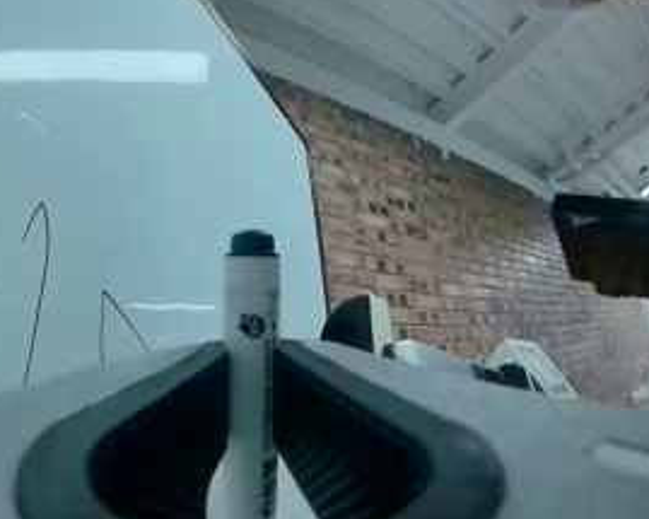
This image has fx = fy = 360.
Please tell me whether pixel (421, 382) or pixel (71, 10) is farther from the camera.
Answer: pixel (71, 10)
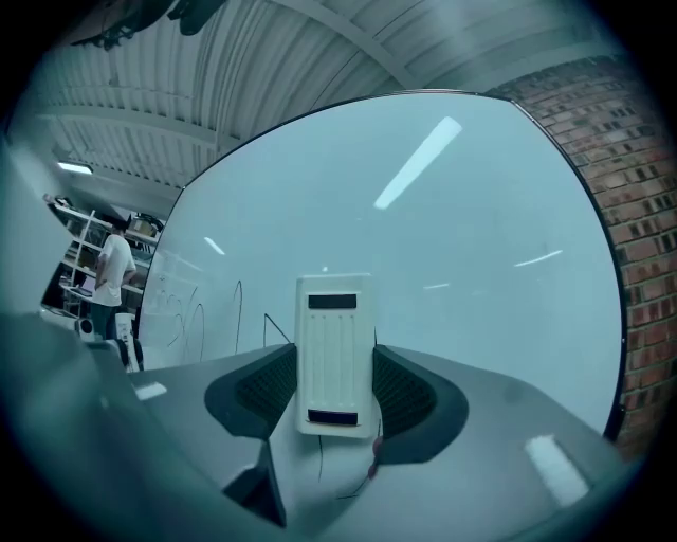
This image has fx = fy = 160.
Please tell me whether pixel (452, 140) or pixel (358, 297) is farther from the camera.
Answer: pixel (452, 140)
